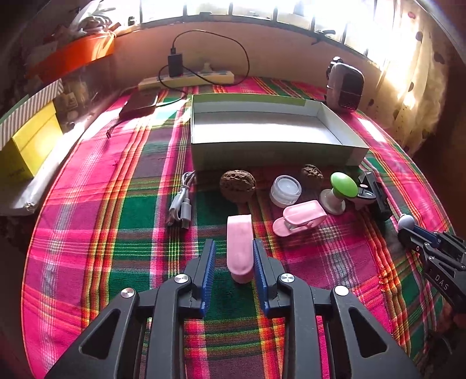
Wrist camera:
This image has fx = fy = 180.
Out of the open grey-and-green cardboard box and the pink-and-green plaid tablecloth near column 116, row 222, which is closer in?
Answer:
the pink-and-green plaid tablecloth
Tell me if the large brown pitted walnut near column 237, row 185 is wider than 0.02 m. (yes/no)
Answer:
yes
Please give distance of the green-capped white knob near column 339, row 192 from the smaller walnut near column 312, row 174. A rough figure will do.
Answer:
0.03 m
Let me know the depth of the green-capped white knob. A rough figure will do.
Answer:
0.14 m
